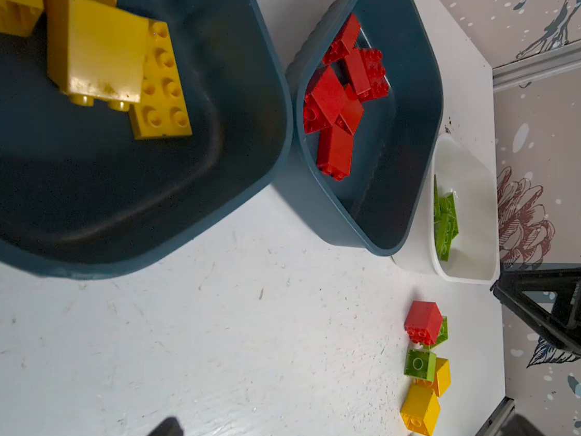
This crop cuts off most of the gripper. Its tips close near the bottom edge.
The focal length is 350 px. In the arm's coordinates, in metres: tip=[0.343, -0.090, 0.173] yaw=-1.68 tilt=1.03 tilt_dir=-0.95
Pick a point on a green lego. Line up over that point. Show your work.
Green lego: pixel (421, 360)
Going straight down, the gripper lands at: (112, 360)
Gap right in the picture ≈ 0.339 m
Gap up in the picture ≈ -0.049 m
Picture right, in the arm's axes = (cos(yaw), sin(yaw)) = (cos(-1.68), sin(-1.68)) = (-0.109, -0.994)
Picture up, in the arm's axes = (-sin(yaw), cos(yaw)) = (0.994, -0.109)
Move = gap right · picture right + gap up · picture up = 0.339 · (-0.109, -0.994) + (-0.049) · (0.994, -0.109) = (-0.086, -0.332) m
New position = tip + move = (0.343, -0.090) + (-0.086, -0.332) = (0.257, -0.422) m
Length of the move = √((-0.086)² + (-0.332)²) = 0.343 m
Already lined up (within 0.02 m)? 0.343 ≥ 0.02, so no
